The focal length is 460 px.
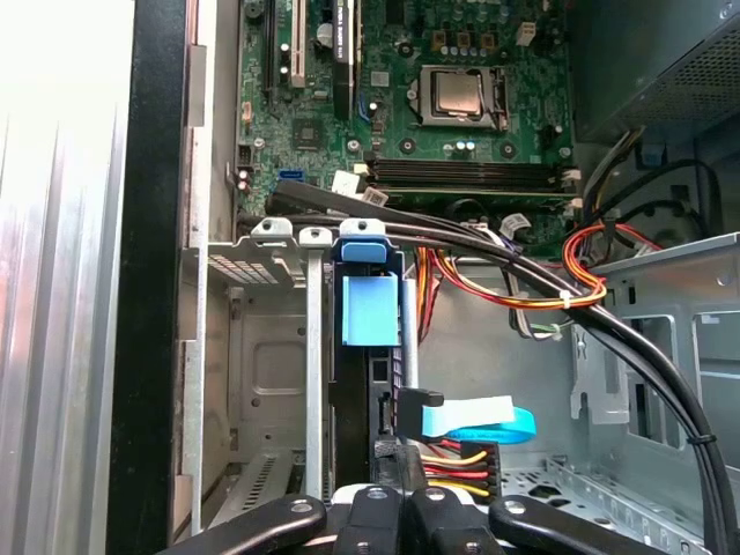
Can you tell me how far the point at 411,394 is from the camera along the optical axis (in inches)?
5.73

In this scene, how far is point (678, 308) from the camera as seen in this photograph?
24.3 cm

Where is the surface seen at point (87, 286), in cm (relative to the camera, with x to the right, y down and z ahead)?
(-20.3, 0.2, 32.5)

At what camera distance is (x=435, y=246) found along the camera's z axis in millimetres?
264

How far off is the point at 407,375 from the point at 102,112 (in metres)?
0.316

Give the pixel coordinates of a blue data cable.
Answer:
(486, 420)

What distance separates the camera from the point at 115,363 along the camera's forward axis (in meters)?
0.150

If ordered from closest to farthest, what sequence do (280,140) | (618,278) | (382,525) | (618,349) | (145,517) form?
1. (382,525)
2. (145,517)
3. (618,349)
4. (618,278)
5. (280,140)

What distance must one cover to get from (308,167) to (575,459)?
0.289 meters

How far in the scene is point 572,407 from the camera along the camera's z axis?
283mm

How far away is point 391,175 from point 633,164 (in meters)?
0.195

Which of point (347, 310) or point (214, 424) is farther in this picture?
point (214, 424)

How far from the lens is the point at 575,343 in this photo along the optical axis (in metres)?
0.285

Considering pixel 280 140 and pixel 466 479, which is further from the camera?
pixel 280 140

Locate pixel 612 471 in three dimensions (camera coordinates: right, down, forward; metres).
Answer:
(0.161, 0.125, 0.302)

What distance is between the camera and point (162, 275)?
154 mm

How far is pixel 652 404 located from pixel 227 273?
1.012 ft

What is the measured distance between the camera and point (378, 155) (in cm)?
33.4
